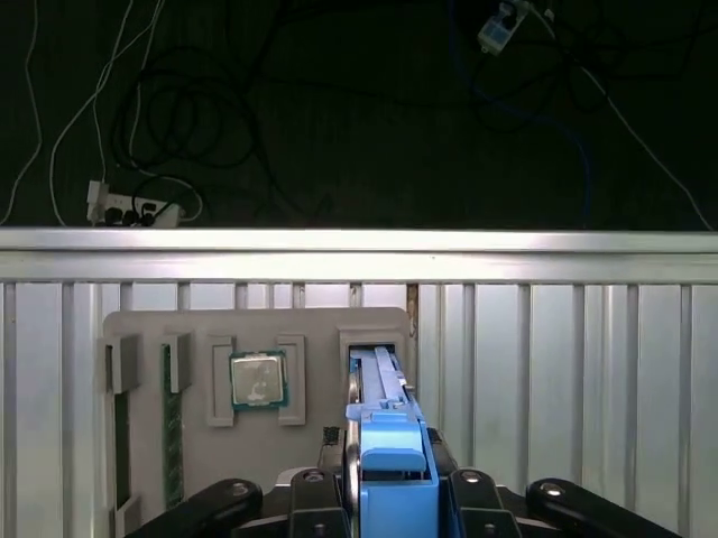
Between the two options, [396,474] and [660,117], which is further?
[660,117]

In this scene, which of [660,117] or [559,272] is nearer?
[559,272]

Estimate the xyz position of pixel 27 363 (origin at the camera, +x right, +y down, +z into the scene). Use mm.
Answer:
(-230, 62, 304)

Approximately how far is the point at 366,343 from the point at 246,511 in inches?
6.95

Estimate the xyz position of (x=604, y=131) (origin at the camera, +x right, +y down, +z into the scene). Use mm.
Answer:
(644, -376, 1154)

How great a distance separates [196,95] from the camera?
3.707 feet

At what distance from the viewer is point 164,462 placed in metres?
0.277

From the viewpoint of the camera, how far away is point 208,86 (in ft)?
3.705

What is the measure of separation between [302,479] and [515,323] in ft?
0.787

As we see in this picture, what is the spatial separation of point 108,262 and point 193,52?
102.8cm

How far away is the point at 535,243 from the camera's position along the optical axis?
0.313 meters

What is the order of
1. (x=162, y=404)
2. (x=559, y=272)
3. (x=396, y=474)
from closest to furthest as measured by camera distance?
1. (x=396, y=474)
2. (x=162, y=404)
3. (x=559, y=272)

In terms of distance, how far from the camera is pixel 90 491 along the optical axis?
30.7 cm

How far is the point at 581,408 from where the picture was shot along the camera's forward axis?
1.037ft

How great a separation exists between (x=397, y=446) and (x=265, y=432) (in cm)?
19.7

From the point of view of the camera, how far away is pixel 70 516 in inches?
12.08

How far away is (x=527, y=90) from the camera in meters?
1.144

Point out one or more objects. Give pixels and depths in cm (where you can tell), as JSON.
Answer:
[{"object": "disk", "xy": [379, 388]}, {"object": "grey holder tray", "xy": [320, 430]}, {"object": "square processor chip", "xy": [257, 379], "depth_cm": 28.9}]
